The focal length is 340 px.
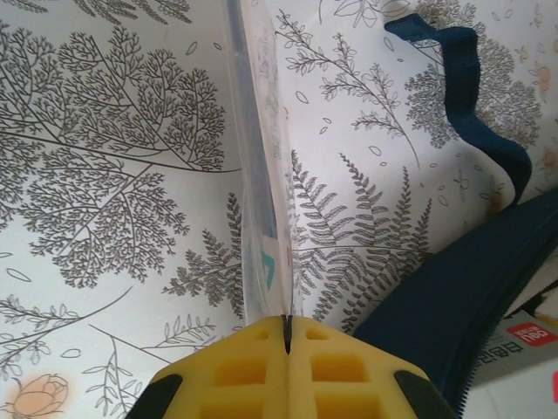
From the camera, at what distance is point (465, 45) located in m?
0.192

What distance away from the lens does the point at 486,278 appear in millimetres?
151

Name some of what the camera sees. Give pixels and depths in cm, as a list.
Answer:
- loose navy strap (462, 109): 20.3 cm
- red label (534, 333): 16.3 cm

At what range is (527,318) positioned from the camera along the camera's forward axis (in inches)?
6.80

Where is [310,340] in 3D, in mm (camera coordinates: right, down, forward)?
(7, 30, 77)

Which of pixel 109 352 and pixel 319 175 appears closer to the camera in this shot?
pixel 109 352

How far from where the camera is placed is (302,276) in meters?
0.178

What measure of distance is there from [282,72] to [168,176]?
0.074 metres

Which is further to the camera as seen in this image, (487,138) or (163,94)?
(487,138)

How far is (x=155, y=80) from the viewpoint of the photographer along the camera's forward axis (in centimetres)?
14.5

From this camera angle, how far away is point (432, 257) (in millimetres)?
203

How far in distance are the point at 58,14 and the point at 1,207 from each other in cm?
7.8

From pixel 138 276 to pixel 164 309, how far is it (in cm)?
1.9

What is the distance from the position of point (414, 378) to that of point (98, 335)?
0.135m

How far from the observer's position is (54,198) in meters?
0.135

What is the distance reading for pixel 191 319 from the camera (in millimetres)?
159

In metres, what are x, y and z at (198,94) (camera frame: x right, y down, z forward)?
(-0.038, -0.052, 0.152)

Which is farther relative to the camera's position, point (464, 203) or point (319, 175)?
point (464, 203)
